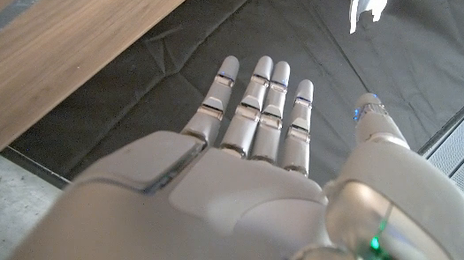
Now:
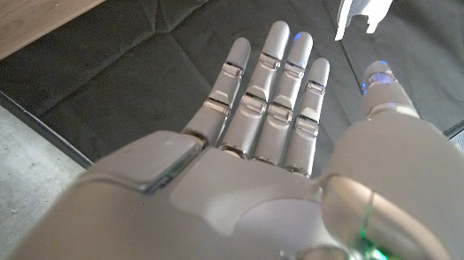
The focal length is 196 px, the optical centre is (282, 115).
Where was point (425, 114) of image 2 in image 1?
[434, 100]
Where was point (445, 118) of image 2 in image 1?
[454, 101]
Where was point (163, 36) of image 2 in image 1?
[174, 76]
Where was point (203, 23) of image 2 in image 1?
[209, 56]
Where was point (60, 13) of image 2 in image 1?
[80, 74]
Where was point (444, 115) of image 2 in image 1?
[452, 98]
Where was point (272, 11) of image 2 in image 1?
[270, 31]
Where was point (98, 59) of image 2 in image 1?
[116, 109]
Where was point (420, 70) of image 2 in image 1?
[420, 59]
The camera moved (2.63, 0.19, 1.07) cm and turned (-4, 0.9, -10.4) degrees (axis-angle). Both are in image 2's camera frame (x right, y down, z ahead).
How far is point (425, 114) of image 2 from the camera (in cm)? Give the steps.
Same point in image 1: (434, 100)
Lens distortion: small
Without the rotation = (434, 100) rotated by (4, -0.9, 10.4) degrees = (431, 114)
Disparity in x = 431 − 425 = 6 px, too small to triangulate
Depth ≈ 68.6 cm
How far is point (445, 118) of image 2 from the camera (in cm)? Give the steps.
Same point in image 1: (454, 101)
Lens distortion: small
Without the rotation = (454, 101) rotated by (4, -0.9, 10.4) degrees = (450, 118)
Disparity in x = 450 − 445 = 5 px, too small to triangulate
Depth ≈ 70.9 cm
